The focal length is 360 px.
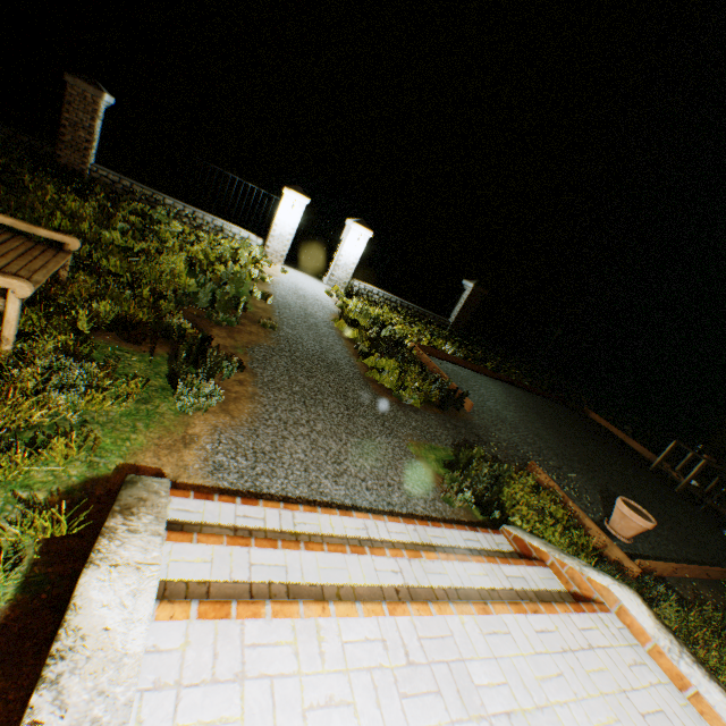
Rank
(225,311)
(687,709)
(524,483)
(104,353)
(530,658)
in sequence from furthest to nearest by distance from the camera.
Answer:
(225,311)
(524,483)
(104,353)
(687,709)
(530,658)

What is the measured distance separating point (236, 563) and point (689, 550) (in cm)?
750

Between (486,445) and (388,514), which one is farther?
(486,445)

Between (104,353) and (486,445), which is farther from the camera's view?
(486,445)

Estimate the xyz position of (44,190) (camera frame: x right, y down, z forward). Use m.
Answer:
(-6.30, -3.43, 7.19)

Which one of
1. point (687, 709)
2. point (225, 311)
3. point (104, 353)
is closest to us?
point (687, 709)

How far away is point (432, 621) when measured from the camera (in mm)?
1987

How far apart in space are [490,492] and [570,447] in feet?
15.1

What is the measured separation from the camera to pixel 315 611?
5.70 ft

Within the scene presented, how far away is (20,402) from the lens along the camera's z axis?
274cm

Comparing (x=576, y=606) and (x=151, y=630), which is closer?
(x=151, y=630)

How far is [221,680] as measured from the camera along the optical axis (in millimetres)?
1350

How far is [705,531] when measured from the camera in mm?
7141

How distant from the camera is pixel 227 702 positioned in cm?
130

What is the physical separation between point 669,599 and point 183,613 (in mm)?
5436

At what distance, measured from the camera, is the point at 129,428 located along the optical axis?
3029 mm

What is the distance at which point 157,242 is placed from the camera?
22.5ft

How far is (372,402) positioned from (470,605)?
11.8 feet

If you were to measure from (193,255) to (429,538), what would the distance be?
7.58 m

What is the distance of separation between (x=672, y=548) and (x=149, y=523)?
7.41 m

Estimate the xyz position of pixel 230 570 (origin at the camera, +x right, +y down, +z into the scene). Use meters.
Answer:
(-0.71, 1.10, 1.94)

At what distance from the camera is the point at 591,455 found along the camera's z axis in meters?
8.16

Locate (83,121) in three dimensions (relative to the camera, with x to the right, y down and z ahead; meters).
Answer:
(-7.17, -6.18, 9.30)
